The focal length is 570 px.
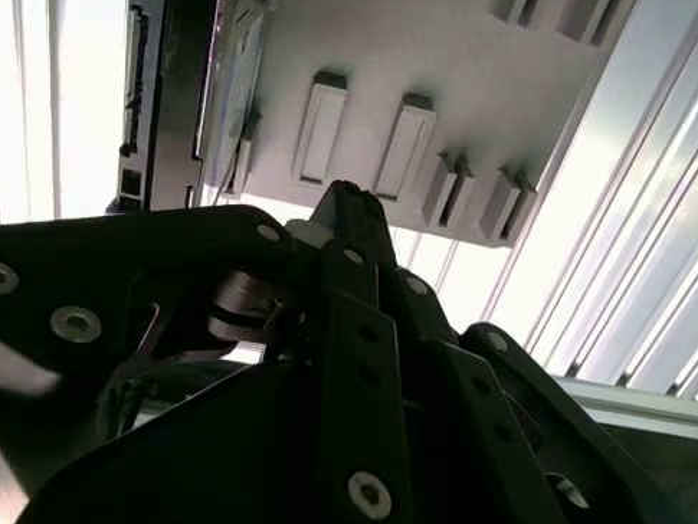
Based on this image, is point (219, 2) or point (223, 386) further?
point (219, 2)

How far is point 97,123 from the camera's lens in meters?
0.307

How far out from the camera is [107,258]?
8.6 centimetres

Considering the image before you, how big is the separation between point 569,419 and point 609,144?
0.260 m

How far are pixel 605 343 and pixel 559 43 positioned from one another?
21.1 cm

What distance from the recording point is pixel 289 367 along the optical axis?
0.293 ft

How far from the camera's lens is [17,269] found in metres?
0.076

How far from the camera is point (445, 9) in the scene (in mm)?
278

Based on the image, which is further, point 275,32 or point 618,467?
point 275,32

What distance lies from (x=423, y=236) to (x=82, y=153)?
0.680 feet

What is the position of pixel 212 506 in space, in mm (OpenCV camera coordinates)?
(-15, 27, 63)

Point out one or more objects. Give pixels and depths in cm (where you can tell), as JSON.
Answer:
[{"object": "disk", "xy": [228, 75]}, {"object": "holder", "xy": [454, 75], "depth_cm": 29.5}]

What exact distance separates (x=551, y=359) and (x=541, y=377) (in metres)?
0.312

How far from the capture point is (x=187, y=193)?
6.52 inches

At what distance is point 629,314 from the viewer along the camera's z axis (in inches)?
15.28

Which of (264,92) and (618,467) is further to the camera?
(264,92)

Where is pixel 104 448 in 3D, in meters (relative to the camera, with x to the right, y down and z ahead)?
(-0.029, 0.022, 0.064)

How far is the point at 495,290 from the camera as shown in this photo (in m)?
0.375
